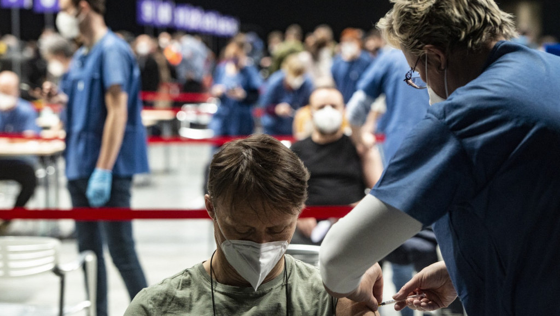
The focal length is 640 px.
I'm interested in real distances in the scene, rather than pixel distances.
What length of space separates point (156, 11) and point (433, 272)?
52.2ft

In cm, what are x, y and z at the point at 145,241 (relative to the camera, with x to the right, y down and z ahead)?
(-113, 70, 540)

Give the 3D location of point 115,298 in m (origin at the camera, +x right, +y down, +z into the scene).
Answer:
(-0.97, 0.83, 3.79)

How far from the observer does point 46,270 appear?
8.99ft

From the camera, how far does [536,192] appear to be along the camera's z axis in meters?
1.09

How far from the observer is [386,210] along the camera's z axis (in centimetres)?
108

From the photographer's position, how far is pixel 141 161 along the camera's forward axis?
3291 millimetres

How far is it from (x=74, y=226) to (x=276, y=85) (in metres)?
2.35

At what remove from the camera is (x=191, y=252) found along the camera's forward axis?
5.03m

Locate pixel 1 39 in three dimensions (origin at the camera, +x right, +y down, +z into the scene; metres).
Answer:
(-5.87, -2.49, 13.52)

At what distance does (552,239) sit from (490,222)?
4.4 inches

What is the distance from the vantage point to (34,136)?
531 centimetres

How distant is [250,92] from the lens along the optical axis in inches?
298

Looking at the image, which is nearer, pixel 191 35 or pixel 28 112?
pixel 28 112

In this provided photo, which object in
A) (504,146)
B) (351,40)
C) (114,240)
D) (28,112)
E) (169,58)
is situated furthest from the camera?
(169,58)

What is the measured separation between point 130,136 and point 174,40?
12.9 meters

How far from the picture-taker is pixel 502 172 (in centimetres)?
108

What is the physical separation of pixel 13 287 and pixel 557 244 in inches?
159

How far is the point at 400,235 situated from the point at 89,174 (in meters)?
2.34

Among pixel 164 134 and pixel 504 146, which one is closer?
pixel 504 146

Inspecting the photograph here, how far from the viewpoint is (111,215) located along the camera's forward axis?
2.79m

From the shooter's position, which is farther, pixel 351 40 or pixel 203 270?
pixel 351 40

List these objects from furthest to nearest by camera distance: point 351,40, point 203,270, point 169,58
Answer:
point 169,58
point 351,40
point 203,270
